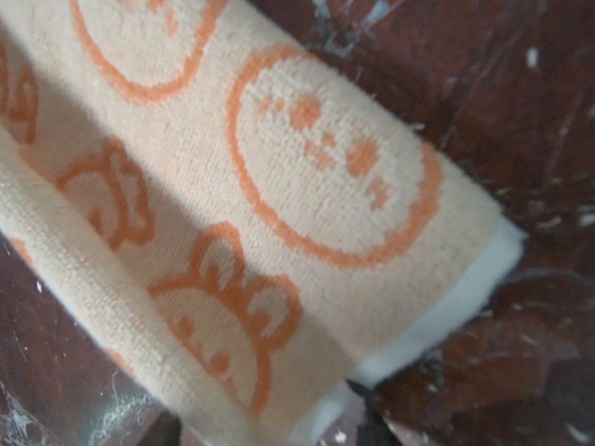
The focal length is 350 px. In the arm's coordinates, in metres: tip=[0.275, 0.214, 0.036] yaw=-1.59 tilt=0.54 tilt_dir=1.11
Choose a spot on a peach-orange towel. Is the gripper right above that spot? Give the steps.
Peach-orange towel: pixel (258, 240)
Going straight down, the gripper lands at: (293, 374)
Gap right in the image ≈ -0.004 m
Gap up in the image ≈ 0.047 m
Image right, in the arm's axes = (cos(yaw), sin(yaw)) = (cos(-1.59), sin(-1.59)) = (-0.019, -1.000)
Image up, in the arm's axes = (-sin(yaw), cos(yaw)) = (1.000, -0.019)
Move = gap right × image right + gap up × image up = -0.004 × (-0.019, -1.000) + 0.047 × (1.000, -0.019) = (0.047, 0.003) m
Target = tip + move = (0.275, 0.214) + (0.047, 0.003) = (0.322, 0.217) m
Distance to move = √(0.047² + 0.003²) = 0.047 m
Lined up (within 0.02 m)? 0.047 ≥ 0.02, so no
